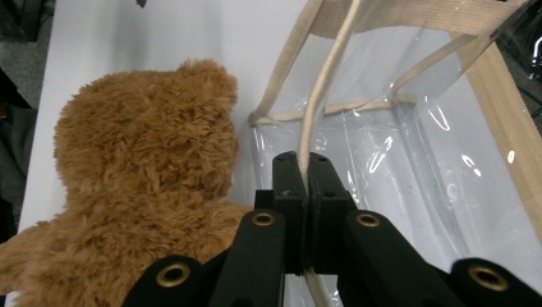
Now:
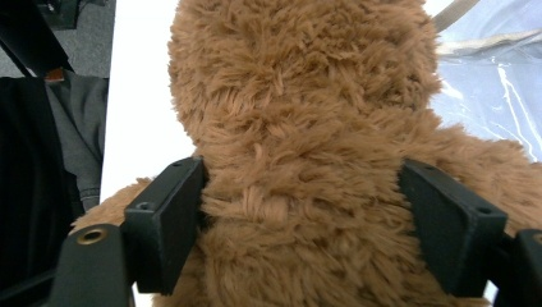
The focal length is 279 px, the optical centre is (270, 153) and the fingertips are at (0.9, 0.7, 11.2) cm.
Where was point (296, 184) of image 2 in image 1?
[94, 242]
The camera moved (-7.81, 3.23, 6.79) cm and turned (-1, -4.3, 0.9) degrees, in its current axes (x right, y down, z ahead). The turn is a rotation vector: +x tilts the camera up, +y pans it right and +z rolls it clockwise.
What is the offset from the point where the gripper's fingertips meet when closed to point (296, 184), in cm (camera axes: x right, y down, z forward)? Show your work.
Same point in image 1: (94, 242)
Lens distortion: small
Without the rotation = (94, 242) rotated by (1, 4.3, -0.9) degrees = (124, 235)
Parallax in x = 124 - 296 = -172 px
Pixels from centre = 124 - 270 = -146 px
Depth = (focal length × move right - pixels from centre × move ahead) / parallax = (279 × (-7.81) - (-146) × 6.79) / (-172) = (-2178.99 - (-991.34)) / (-172) = -1187.65 / (-172) = 6.9 cm
Right of the camera = (x - centre x) × depth / focal length = (296 - 270) × 6.9 / 279 = 0.6 cm
Down from the camera = (y - centre y) × depth / focal length = (184 - 153) × 6.9 / 279 = 0.8 cm
From the fingertips = (right, down, depth) - fingertips = (0.6, 0.8, 6.9) - (0.9, 0.7, 11.2) = (-0.3, 0.1, -4.3) cm
If I closed now, would that point be between the fingertips? maybe
